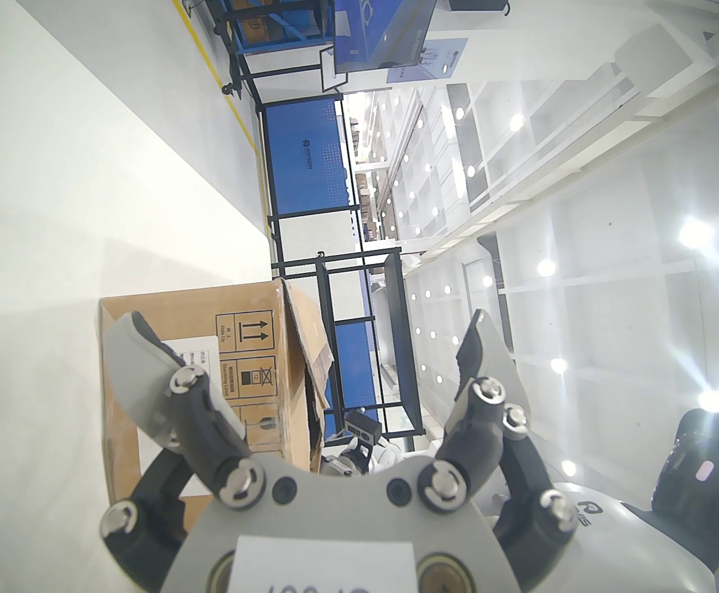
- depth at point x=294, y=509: 6.3 centimeters
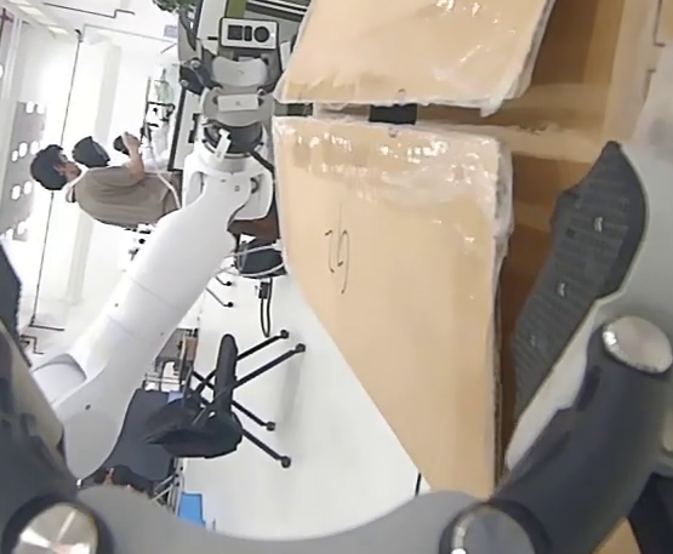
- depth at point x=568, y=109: 14.0 centimeters
